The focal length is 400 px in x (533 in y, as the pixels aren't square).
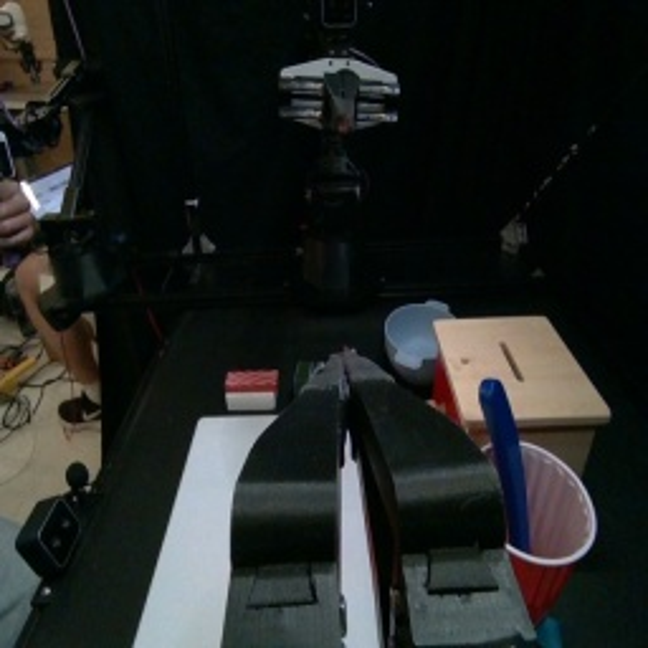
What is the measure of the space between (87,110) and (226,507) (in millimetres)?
558

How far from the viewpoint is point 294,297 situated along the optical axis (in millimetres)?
731

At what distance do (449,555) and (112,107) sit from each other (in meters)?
0.852

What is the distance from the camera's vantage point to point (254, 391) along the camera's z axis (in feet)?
1.782

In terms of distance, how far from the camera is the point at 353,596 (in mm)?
367

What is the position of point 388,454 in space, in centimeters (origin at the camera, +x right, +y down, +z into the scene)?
(1.3, 2.1, 8.4)

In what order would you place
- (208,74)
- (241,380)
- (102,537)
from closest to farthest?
(102,537), (241,380), (208,74)

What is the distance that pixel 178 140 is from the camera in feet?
2.585

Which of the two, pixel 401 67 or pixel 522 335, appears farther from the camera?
pixel 401 67

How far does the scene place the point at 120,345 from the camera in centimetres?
85.6

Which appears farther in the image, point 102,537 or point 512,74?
point 512,74

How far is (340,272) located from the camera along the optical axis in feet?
2.202

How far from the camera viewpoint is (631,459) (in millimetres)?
491

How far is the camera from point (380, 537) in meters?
0.106

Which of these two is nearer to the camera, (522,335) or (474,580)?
(474,580)

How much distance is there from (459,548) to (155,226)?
86.2cm

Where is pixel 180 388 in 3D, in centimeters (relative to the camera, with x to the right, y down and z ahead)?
(-21.6, 7.4, 59.0)

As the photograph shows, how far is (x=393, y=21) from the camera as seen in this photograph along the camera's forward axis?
0.752m

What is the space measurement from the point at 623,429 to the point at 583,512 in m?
0.269

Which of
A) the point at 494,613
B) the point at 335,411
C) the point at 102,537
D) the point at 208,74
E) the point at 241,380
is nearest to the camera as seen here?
the point at 494,613

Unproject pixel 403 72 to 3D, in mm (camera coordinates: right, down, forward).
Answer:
(153, -369, 779)

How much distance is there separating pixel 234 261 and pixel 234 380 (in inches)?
13.04

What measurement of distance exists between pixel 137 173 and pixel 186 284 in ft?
0.625
